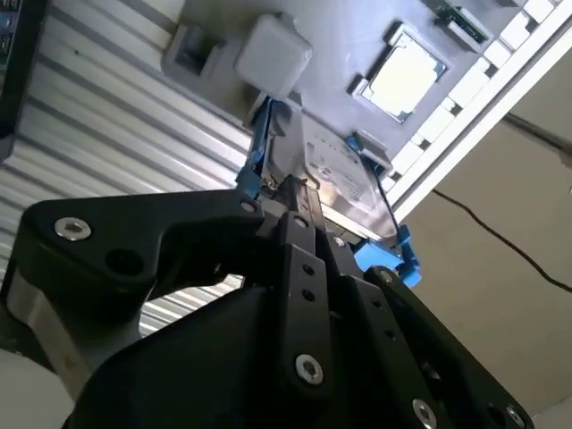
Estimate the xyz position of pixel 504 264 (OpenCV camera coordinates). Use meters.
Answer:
(0.948, 0.220, 1.512)

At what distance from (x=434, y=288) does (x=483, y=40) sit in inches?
58.76

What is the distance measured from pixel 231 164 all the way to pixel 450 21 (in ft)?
0.70

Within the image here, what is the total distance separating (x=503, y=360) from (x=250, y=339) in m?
2.34

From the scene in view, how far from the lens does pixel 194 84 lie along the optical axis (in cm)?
29.5

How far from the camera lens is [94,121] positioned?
31.4 centimetres

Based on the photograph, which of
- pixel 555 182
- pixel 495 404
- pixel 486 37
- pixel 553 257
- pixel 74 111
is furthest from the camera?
pixel 553 257

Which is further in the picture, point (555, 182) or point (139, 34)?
point (555, 182)

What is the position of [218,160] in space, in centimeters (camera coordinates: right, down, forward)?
(-6.2, -5.0, 33.5)

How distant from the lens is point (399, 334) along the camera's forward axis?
0.09 meters

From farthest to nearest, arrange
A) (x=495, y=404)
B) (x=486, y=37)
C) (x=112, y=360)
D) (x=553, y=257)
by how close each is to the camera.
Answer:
(x=553, y=257) > (x=486, y=37) > (x=495, y=404) > (x=112, y=360)

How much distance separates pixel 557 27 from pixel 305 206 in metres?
0.28

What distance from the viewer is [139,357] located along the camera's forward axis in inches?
2.38

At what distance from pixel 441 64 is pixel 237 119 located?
0.17 m

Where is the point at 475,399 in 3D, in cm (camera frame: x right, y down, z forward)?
(4.3, 4.2, 7.9)

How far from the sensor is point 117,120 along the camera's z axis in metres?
0.31

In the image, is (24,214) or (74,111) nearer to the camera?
(24,214)

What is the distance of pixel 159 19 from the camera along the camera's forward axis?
272 mm

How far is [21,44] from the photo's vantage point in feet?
0.88

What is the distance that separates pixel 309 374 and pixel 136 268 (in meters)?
0.04

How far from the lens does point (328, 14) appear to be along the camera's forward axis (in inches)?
10.39

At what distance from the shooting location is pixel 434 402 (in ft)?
0.23

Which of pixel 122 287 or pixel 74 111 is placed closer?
pixel 122 287
